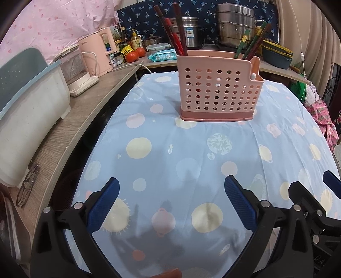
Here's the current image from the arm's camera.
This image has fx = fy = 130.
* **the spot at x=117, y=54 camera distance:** 0.686 meters
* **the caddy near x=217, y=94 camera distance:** 0.235 meters
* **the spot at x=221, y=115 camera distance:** 0.272 meters
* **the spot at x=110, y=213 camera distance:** 0.173 meters
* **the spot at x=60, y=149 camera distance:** 0.221 meters
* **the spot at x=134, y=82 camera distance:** 0.560 meters
